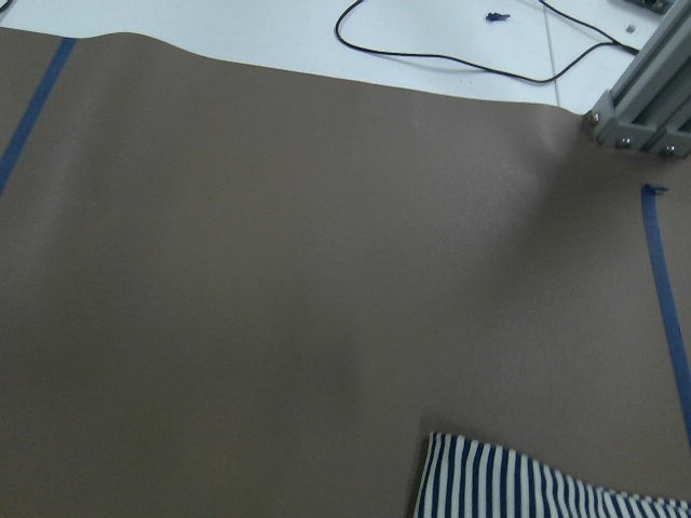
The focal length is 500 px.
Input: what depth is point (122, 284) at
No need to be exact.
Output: I'd estimate 0.27 metres.
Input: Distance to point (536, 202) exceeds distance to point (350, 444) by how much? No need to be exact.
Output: 0.08 metres.
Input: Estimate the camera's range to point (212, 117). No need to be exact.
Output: Roughly 0.33 metres.
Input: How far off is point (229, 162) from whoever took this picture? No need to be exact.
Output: It's roughly 0.31 metres from the lens.
